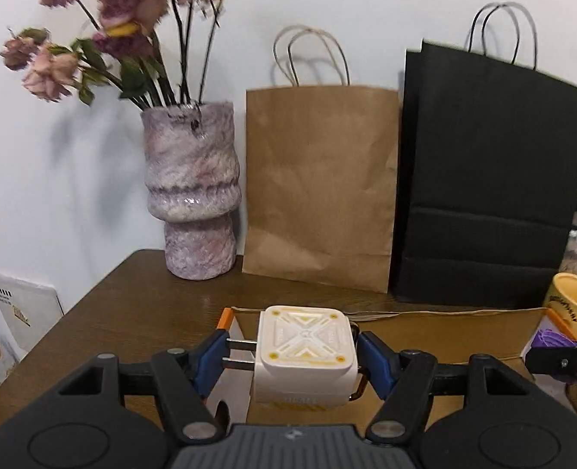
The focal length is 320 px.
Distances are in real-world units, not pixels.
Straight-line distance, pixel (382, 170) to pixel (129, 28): 12.9 in.
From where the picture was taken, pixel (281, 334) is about 5.0 in away.
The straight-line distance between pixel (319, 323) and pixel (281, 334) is 0.7 in.
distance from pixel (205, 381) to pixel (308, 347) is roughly 1.7 in
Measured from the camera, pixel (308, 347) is 4.8 in away.
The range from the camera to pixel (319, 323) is 5.2 in.
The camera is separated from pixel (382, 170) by 15.1 in.
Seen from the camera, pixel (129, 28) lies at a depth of 9.3 in.
